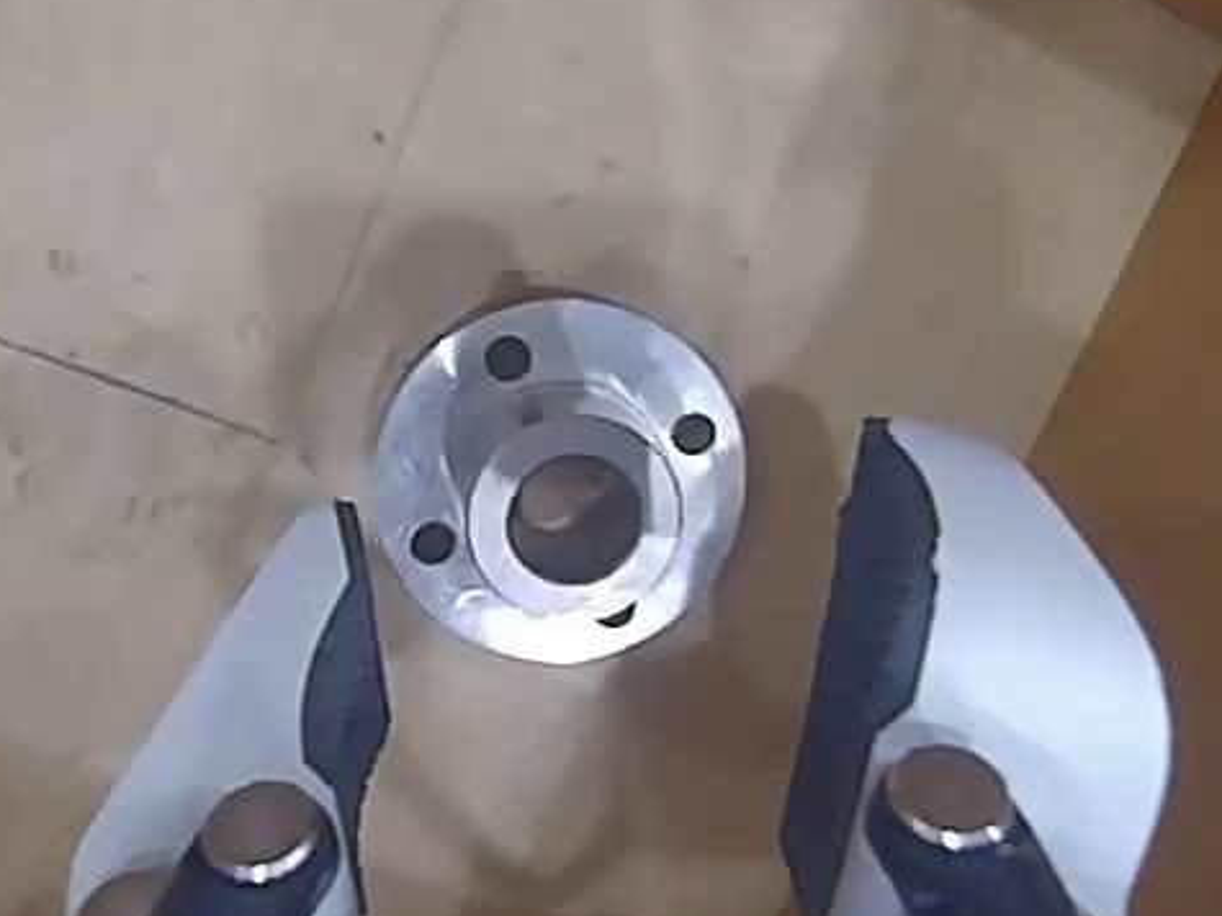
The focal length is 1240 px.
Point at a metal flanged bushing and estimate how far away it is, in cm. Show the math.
Location: (556, 469)
Endpoints: (374, 479), (742, 479)
Apparent size = 742 − 374 = 368 px
Actual size ≈ 5.4 cm
Depth = focal length × actual size / apparent size = 1240 × 5.4 / 368 = 18.2 cm
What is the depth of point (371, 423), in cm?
18.4
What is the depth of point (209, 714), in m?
0.102
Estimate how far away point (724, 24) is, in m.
0.172
